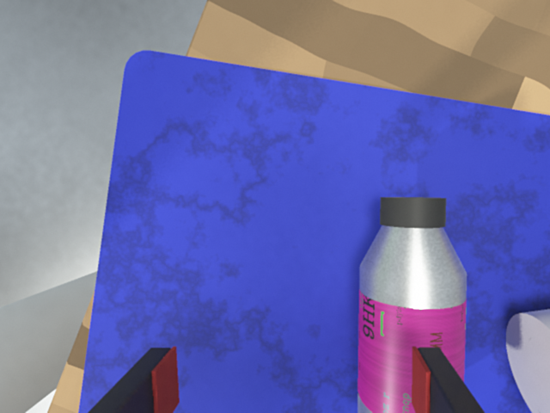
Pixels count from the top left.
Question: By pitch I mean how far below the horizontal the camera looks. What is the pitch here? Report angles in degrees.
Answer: 83

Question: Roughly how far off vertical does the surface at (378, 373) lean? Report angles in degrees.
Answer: 42

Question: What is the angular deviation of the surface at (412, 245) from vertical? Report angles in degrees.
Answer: 59

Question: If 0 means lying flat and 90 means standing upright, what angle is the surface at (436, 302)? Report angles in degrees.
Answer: 9

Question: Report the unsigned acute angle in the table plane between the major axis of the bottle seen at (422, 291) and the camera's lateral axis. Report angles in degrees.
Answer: 90

